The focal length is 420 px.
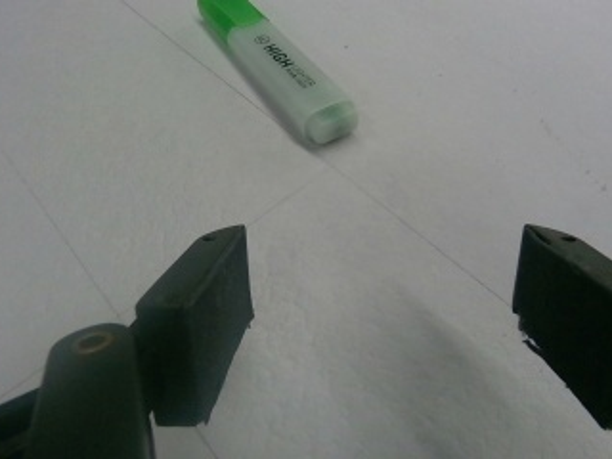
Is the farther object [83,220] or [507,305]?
[83,220]

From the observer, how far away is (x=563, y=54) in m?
0.205

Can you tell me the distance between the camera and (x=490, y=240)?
0.147m

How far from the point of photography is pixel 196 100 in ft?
0.642

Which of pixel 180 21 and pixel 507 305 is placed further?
pixel 180 21

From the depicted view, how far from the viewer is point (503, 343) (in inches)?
4.98

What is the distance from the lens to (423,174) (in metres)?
0.165

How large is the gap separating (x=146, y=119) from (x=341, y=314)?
0.124m

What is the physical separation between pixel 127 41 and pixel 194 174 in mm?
105

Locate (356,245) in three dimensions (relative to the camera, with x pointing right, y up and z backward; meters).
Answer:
(0.019, -0.006, -0.149)

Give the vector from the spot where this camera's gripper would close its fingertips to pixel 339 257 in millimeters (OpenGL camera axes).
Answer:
(-8, -3, -36)

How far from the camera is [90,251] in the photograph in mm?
154

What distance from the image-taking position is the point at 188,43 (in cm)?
22.1

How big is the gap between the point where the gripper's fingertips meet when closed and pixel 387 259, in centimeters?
3.6

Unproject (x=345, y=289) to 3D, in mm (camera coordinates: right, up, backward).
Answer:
(14, -20, -140)

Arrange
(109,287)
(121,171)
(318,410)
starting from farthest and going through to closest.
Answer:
1. (121,171)
2. (109,287)
3. (318,410)

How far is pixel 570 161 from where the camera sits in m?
0.165

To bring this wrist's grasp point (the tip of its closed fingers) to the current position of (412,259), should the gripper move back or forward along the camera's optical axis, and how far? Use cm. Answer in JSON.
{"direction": "forward", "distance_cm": 3.4}

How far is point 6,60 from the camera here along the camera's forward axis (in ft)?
0.715

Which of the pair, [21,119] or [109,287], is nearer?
[109,287]

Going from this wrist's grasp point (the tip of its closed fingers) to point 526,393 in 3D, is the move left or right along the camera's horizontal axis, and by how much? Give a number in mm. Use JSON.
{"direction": "right", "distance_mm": 46}

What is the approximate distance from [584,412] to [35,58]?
0.907 feet

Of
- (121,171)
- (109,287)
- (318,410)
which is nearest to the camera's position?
(318,410)

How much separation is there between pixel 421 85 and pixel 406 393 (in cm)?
14.2

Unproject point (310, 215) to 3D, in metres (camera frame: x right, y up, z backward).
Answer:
(0.002, 0.005, -0.157)

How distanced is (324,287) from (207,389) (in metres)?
0.071

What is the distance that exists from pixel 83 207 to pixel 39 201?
0.058 feet
